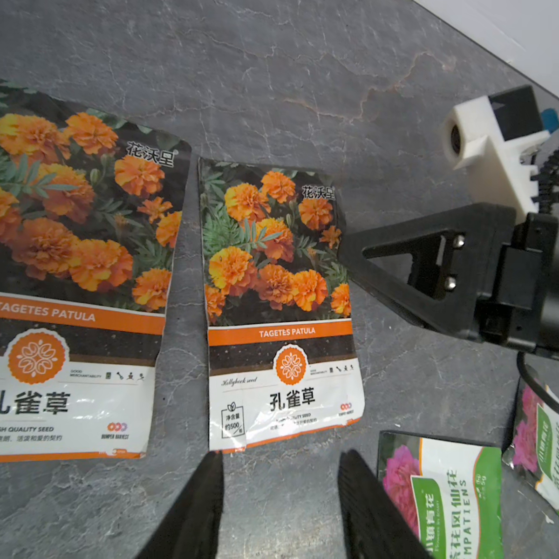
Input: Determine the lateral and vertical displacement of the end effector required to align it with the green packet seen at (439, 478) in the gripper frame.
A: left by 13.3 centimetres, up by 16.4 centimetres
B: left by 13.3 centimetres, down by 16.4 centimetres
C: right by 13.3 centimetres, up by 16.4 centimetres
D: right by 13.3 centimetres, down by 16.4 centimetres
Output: D: right by 13.3 centimetres, down by 16.4 centimetres
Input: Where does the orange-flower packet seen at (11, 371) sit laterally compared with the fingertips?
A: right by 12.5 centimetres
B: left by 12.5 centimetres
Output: B: left by 12.5 centimetres
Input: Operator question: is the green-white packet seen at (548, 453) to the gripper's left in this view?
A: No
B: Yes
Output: A: No
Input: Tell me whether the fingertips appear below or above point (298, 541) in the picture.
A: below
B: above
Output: B: above
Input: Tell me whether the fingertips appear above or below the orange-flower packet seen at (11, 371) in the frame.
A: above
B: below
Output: B: below
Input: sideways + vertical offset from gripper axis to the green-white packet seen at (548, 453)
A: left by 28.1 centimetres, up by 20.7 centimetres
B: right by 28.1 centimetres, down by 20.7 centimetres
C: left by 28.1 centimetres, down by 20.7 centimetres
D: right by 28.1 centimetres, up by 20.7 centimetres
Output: B: right by 28.1 centimetres, down by 20.7 centimetres
